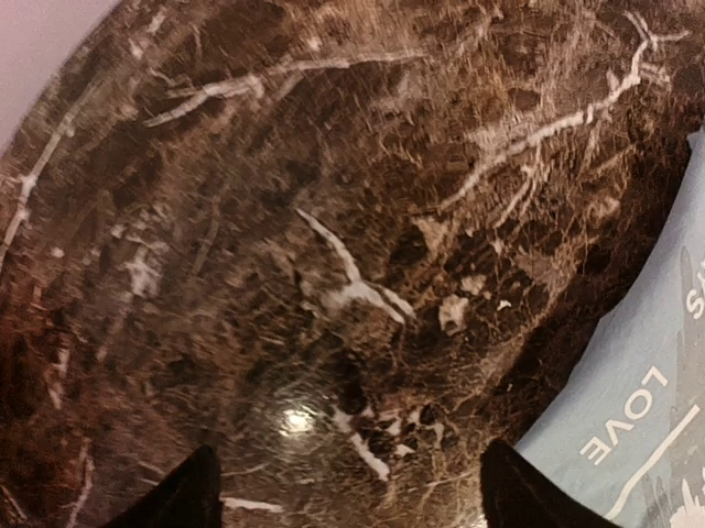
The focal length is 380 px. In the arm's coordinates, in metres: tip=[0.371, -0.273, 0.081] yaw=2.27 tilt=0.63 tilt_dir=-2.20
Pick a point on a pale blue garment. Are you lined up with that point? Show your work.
Pale blue garment: pixel (642, 362)
Where the gripper would land, going straight down: (377, 417)
Error right in the picture ≈ 0.106 m
Error up in the picture ≈ 0.018 m
Picture right, in the arm's axes = (cos(yaw), sin(yaw)) = (cos(2.27), sin(2.27)) = (-0.644, 0.765)
Picture up, in the arm's axes = (-sin(yaw), cos(yaw)) = (-0.765, -0.644)
Move = error right × picture right + error up × picture up = 0.106 × (-0.644, 0.765) + 0.018 × (-0.765, -0.644) = (-0.082, 0.069) m
New position = tip + move = (0.371, -0.273) + (-0.082, 0.069) = (0.289, -0.204) m
Distance to move = √((-0.082)² + 0.069²) = 0.107 m
Lined up (within 0.02 m)? 0.107 ≥ 0.02, so no
